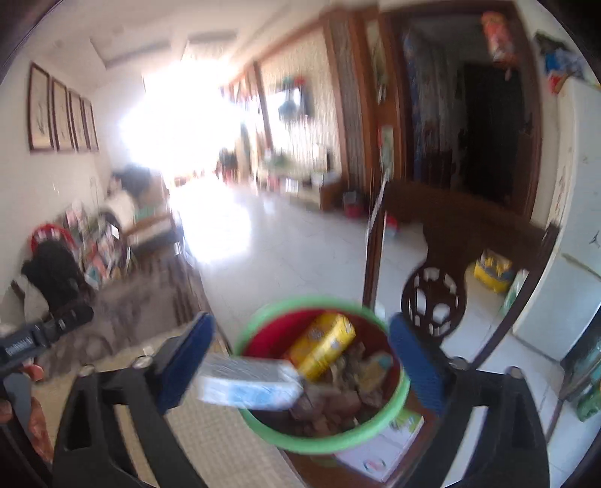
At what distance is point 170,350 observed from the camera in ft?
0.251

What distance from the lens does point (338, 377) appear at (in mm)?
318

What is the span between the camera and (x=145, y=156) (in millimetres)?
2770

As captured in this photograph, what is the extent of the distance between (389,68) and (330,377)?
2.221 meters

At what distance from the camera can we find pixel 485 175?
247.5 cm

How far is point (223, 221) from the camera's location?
291.2 centimetres

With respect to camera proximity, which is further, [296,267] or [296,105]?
[296,105]

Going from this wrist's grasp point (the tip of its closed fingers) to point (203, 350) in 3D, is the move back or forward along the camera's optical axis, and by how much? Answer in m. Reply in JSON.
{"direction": "back", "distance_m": 0.035}

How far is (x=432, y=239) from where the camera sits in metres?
0.421

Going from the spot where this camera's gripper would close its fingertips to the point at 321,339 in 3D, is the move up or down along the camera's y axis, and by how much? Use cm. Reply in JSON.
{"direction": "down", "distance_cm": 9.5}

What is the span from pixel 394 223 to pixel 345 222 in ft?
1.897

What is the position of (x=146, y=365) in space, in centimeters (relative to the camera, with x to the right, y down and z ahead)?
(-5.7, 4.2, 6.4)

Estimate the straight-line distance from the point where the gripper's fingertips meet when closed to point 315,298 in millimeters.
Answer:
257

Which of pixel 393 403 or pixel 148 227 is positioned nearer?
pixel 393 403

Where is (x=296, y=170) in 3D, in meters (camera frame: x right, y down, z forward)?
(-0.057, -1.128, 3.029)

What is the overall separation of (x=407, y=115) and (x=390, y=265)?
4.433 feet

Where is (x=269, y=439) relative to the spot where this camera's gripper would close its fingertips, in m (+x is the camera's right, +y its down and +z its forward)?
(-0.036, 0.172, 0.066)

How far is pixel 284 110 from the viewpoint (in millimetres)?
2911

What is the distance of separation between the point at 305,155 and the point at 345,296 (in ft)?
7.578

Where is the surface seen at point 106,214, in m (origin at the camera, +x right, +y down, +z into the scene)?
(-1.675, -0.338, 1.443)

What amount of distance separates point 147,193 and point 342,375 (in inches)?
135.97

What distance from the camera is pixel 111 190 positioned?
2230 mm

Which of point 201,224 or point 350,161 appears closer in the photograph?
point 350,161

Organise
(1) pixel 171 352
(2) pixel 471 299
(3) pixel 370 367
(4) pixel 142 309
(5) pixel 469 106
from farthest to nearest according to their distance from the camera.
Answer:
1. (5) pixel 469 106
2. (2) pixel 471 299
3. (4) pixel 142 309
4. (3) pixel 370 367
5. (1) pixel 171 352

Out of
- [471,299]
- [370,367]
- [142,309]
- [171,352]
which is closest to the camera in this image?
[171,352]

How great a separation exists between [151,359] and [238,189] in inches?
173.03

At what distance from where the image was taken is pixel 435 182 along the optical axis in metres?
2.264
